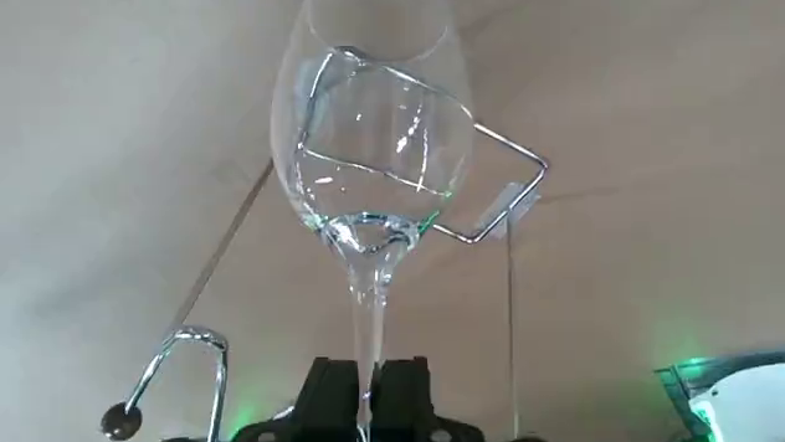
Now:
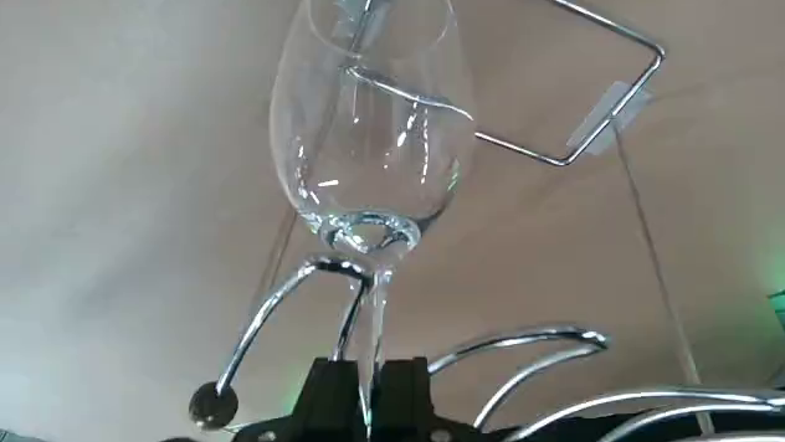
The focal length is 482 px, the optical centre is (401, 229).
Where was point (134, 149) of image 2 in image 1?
[105, 182]
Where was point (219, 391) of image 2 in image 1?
[126, 410]
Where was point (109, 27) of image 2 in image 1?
[96, 86]
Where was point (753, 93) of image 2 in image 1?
[620, 207]
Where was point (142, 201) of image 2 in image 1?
[107, 225]
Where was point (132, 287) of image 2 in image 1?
[88, 297]
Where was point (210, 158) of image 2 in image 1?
[171, 197]
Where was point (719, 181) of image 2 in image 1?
[601, 272]
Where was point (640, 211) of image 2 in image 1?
[538, 288]
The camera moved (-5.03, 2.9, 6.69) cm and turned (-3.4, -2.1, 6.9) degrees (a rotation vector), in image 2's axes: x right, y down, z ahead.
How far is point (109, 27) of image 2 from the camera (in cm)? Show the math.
Match in image 1: (96, 86)
Lens distortion: small
Without the rotation = (96, 86) rotated by (3.4, 2.1, -6.9) degrees = (99, 95)
Parallax in y = 95 − 27 = 68 px
Pixels from centre = 95 − 229 = -134 px
Depth = (focal length × move down − pixels from centre × move ahead) / parallax = (482 × 2.9 − (-134) × 6.69) / 68 = (1397.8 − (-896.46)) / 68 = 2294.26 / 68 = 33.7 cm
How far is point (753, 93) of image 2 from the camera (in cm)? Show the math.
Match in image 1: (620, 207)
Lens distortion: small
Without the rotation = (620, 207) rotated by (3.4, 2.1, -6.9) degrees = (637, 150)
Parallax in x = 637 − 753 = -116 px
Pixels from centre = 637 − 401 = 236 px
Depth = (focal length × move right − pixels from centre × move ahead) / parallax = (482 × (-5.03) − 236 × 6.69) / (-116) = (-2424.46 − 1578.84) / (-116) = -4003.3 / (-116) = 34.5 cm
